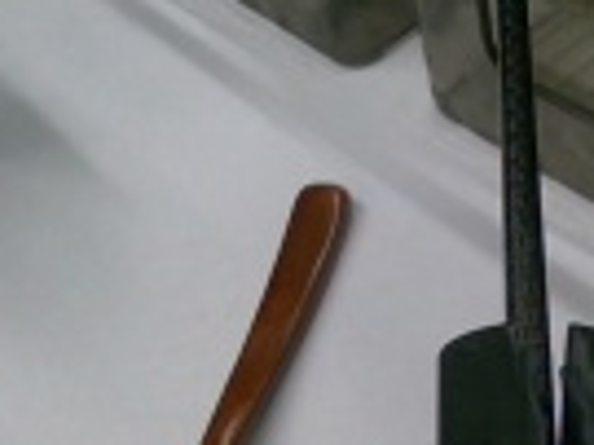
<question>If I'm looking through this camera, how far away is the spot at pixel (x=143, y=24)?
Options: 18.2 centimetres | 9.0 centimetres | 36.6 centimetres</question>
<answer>36.6 centimetres</answer>
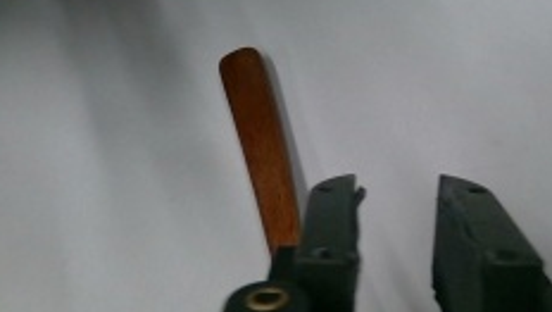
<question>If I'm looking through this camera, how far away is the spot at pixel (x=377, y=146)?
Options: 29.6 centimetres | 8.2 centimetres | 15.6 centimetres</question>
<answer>15.6 centimetres</answer>
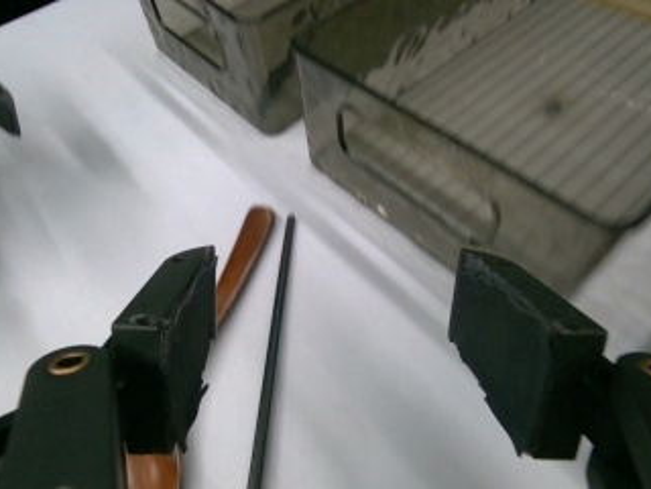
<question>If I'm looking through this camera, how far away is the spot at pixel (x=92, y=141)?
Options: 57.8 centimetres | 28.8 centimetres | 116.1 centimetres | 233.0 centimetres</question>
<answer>28.8 centimetres</answer>
